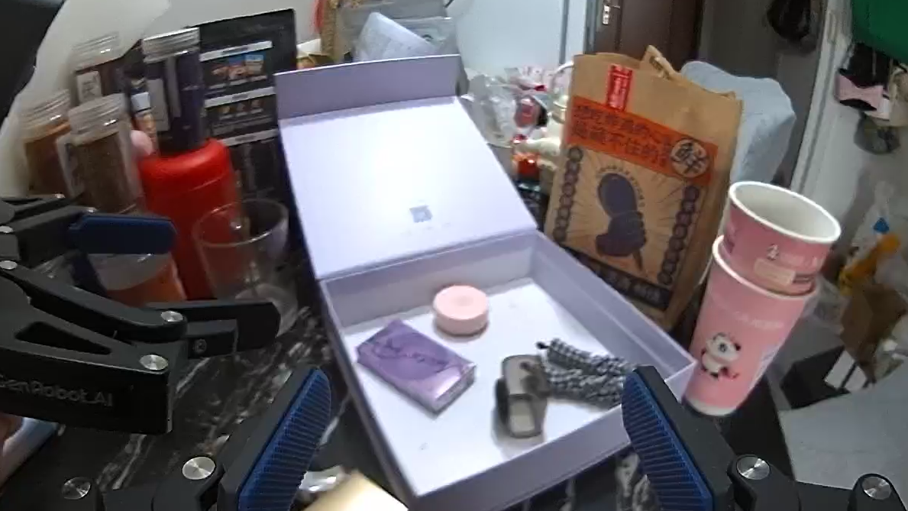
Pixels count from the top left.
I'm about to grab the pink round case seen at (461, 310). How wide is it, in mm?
About 49 mm
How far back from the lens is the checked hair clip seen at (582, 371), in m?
About 0.368 m
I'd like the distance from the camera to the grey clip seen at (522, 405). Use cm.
About 30.4 cm
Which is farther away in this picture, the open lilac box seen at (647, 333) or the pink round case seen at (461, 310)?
The pink round case
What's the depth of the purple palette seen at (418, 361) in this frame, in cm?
About 36.4 cm
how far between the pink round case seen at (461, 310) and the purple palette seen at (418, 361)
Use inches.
About 2.8 in
